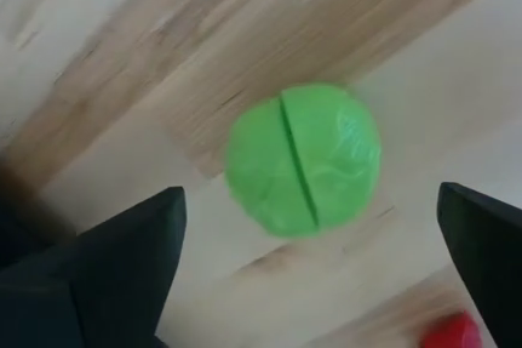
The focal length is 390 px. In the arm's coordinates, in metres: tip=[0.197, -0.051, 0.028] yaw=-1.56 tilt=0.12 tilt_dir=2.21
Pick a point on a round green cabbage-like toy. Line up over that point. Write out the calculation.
Round green cabbage-like toy: at (303, 146)
Spot straight below the gripper: (310, 187)
Offset right in the image ≈ -0.003 m
Offset up in the image ≈ 0.012 m
Image right, in the arm's axes = (cos(yaw), sin(yaw)) = (cos(-1.56), sin(-1.56)) = (0.011, -1.000)
Image up, in the arm's axes = (-sin(yaw), cos(yaw)) = (1.000, 0.011)
Move = offset right · image right + offset up · image up = -0.003 · (0.011, -1.000) + 0.012 · (1.000, 0.011) = (0.012, 0.003) m
Target = tip + move = (0.197, -0.051) + (0.012, 0.003) = (0.209, -0.048) m
Distance to move = √(0.012² + 0.003²) = 0.012 m
Lined up to begin with (within 0.02 m)? 0.012 < 0.02, so yes
